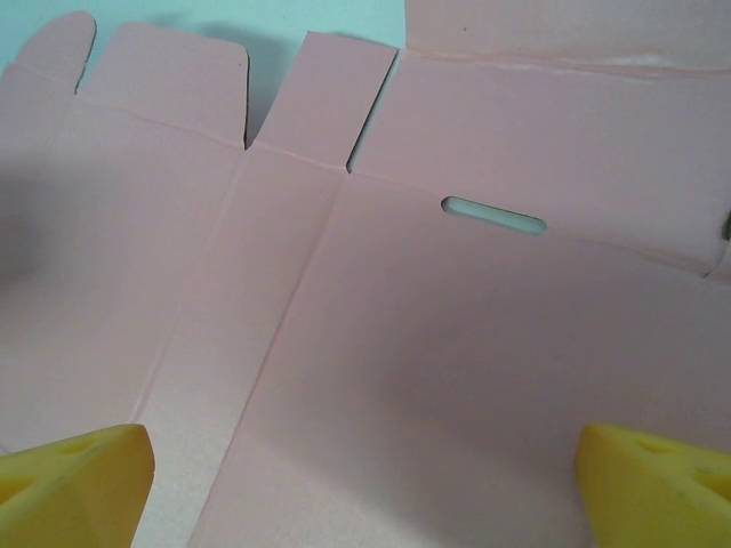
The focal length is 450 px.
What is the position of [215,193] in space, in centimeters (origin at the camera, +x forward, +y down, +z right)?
(17.8, -3.2, -6.1)

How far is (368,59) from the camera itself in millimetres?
154

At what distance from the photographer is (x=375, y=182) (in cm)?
14.1

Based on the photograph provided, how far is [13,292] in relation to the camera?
0.694ft

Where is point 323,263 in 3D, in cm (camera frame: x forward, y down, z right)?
(14.4, -0.3, -1.4)

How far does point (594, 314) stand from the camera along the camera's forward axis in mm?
101

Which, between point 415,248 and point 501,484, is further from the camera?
point 415,248

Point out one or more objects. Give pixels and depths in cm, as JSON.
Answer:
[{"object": "creased sheet", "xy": [434, 344], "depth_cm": 11.9}]

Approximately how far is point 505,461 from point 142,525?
13.1 cm

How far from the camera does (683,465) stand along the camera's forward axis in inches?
2.86

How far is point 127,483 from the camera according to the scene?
0.274 ft

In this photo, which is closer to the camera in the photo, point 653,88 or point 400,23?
point 653,88

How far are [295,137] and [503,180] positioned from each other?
0.081 metres

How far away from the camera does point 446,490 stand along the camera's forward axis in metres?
0.109

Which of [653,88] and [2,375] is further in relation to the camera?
[2,375]

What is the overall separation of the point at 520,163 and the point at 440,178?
0.023 metres

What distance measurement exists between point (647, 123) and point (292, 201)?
0.106 metres

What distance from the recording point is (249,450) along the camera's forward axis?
0.463ft
